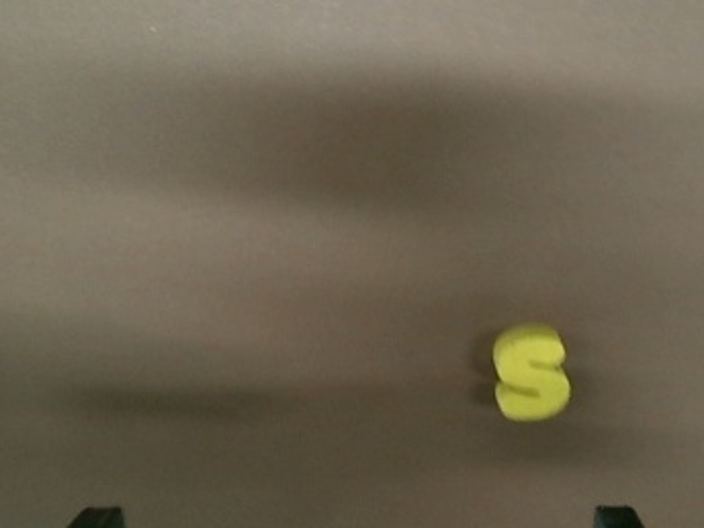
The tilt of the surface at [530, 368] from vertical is 87°.
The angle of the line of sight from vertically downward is 19°.
